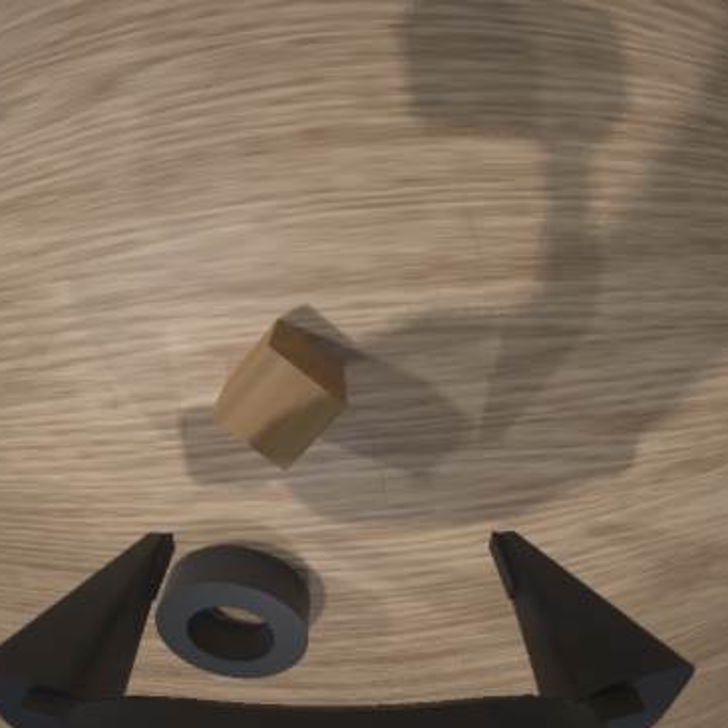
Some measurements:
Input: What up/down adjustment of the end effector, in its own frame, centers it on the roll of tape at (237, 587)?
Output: 0.027 meters down.
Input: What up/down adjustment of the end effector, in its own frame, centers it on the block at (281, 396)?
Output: 0.043 meters up.
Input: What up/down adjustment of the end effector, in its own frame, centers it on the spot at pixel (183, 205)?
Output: 0.088 meters up.
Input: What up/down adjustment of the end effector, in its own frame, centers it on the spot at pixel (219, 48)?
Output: 0.131 meters up.
